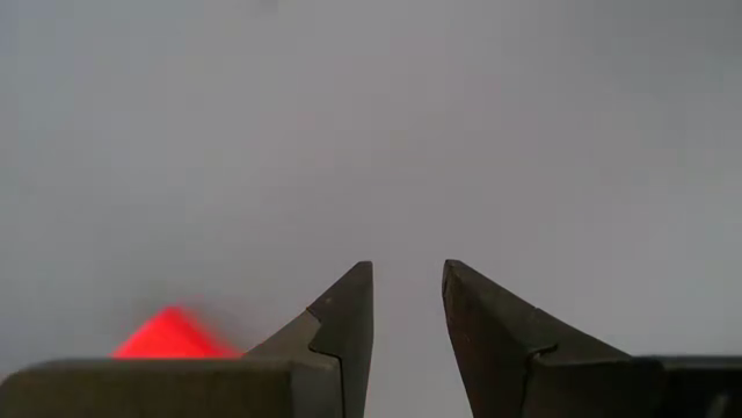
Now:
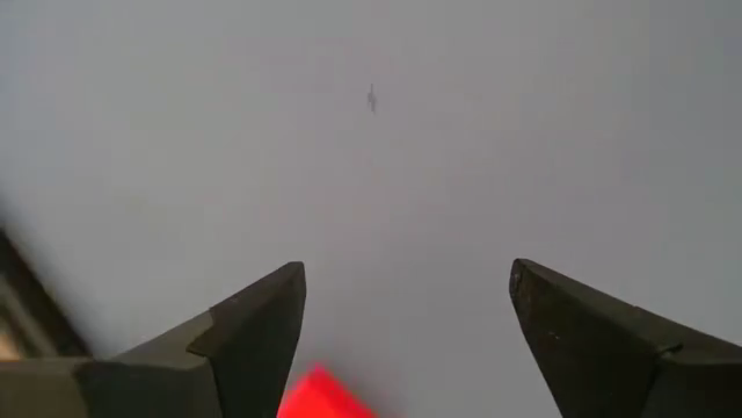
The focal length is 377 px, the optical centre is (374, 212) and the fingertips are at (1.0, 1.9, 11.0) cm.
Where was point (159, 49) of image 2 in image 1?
out of view
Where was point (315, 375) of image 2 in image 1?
[173, 314]
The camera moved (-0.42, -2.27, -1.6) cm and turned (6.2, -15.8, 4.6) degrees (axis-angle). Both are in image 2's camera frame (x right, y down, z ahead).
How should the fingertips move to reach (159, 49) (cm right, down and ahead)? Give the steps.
Match in image 1: out of view, so can't triangulate
Depth: about 22.4 cm
Right of the camera: about -12.9 cm
Down from the camera: about -9.8 cm
From the fingertips = (right, down, depth) - fingertips = (-12.9, -9.8, 22.4) - (1.0, 1.9, 11.0) = (-13.9, -11.7, 11.4) cm
Between the fingers? no
